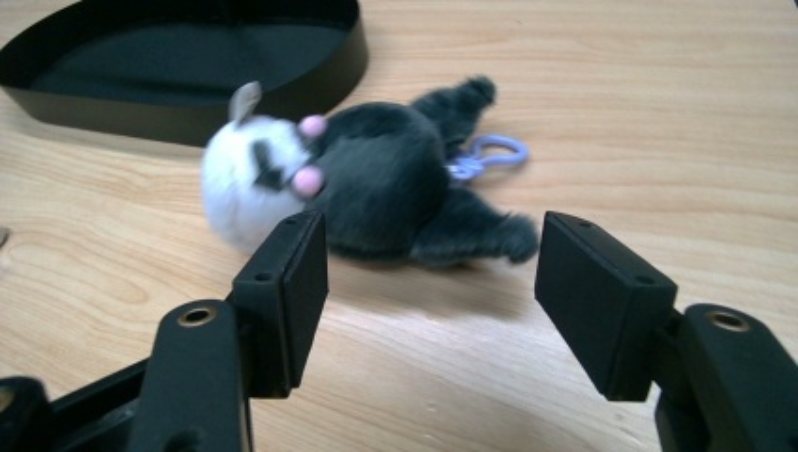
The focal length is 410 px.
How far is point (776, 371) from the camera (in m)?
0.054
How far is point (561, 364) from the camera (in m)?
0.137
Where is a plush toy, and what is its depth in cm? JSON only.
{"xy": [405, 215], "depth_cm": 14.9}
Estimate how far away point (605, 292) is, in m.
0.076
